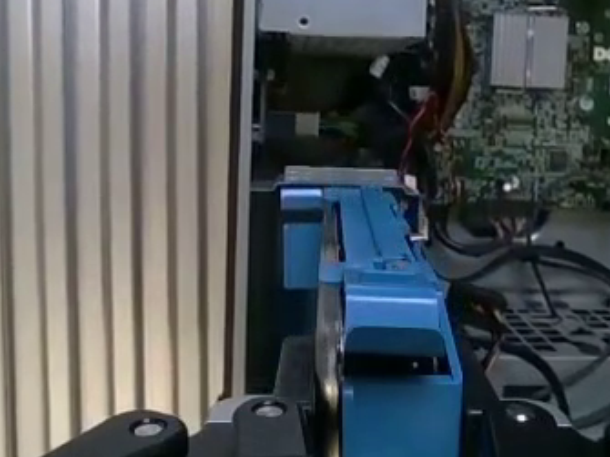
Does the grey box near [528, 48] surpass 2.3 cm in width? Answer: yes
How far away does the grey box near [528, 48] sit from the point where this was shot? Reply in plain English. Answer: The depth of the grey box near [528, 48] is 40.9 cm.
